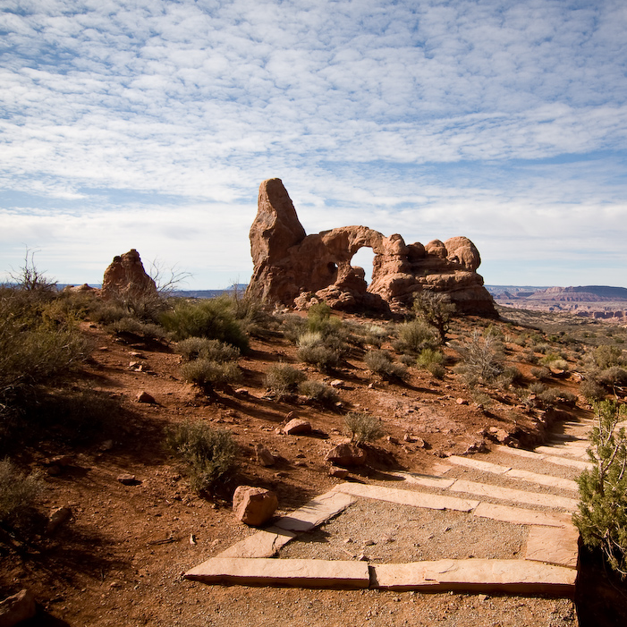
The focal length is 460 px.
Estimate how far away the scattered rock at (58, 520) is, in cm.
397.4
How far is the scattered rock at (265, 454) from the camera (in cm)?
603.1
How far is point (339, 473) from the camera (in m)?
6.17
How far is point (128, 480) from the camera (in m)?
4.88
